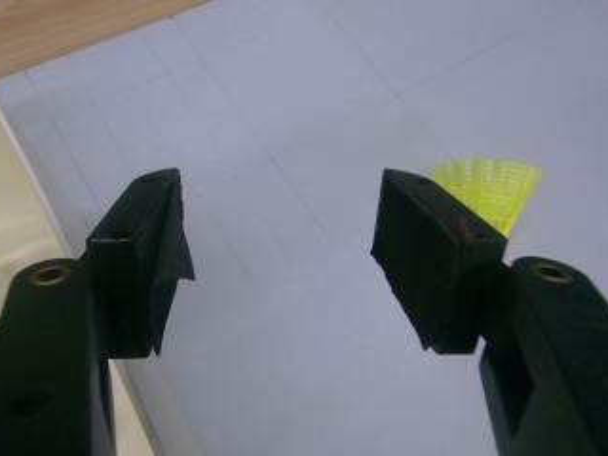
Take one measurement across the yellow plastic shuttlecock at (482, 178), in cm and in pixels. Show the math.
True span ≈ 5.1 cm
Endpoints: (454, 161), (526, 204)
Span in the image = √((526 - 454)² + (204 - 161)²) = 84 px
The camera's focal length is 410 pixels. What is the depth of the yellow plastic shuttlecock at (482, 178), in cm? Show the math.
Depth = focal length × true span / span in the image = 410 × 5.1 / 84 = 24.9 cm
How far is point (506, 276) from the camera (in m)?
0.076
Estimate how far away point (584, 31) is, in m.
0.382
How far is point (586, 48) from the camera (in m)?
0.373
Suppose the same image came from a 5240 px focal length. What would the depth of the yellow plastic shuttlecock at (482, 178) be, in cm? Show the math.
Depth = focal length × true span / span in the image = 5240 × 5.1 / 84 = 318.1 cm
